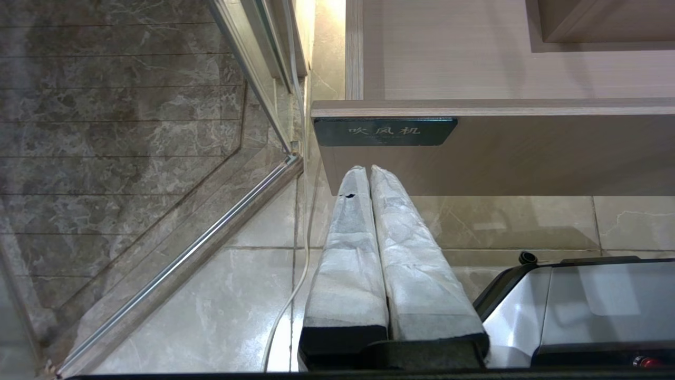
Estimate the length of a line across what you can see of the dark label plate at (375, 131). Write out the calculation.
Actual size ≈ 10.5 cm
Edges: (315, 131), (451, 131)
Size in pixels = 451 − 315 = 136 px
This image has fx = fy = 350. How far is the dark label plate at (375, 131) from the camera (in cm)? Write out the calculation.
Depth = focal length × actual size / size in pixels = 350 × 10.5 / 136 = 27.0 cm
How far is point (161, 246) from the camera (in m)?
0.610
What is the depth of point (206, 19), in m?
0.699
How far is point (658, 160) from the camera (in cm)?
31.4
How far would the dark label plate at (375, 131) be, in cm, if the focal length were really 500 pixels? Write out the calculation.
Depth = focal length × actual size / size in pixels = 500 × 10.5 / 136 = 38.6 cm
